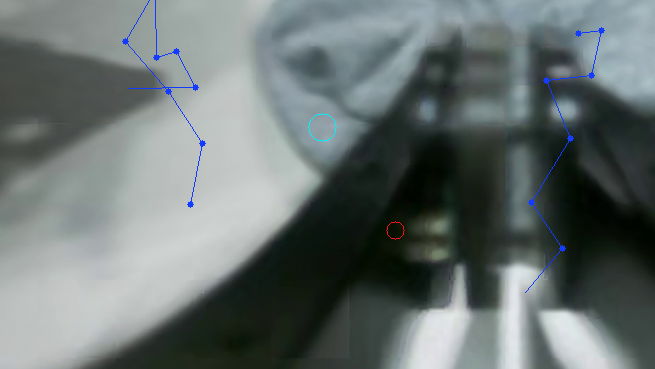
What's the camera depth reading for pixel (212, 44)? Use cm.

I'd say 31.5 centimetres.

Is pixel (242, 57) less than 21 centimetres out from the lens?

No.

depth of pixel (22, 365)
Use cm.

Estimated at 28.8 centimetres.

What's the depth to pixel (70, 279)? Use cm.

Maybe 29.3 centimetres.

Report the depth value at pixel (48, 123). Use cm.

I'd say 32.4 centimetres.

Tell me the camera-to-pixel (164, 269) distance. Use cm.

28.2 centimetres.

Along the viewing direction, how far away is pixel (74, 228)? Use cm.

It's roughly 30.0 centimetres from the lens.

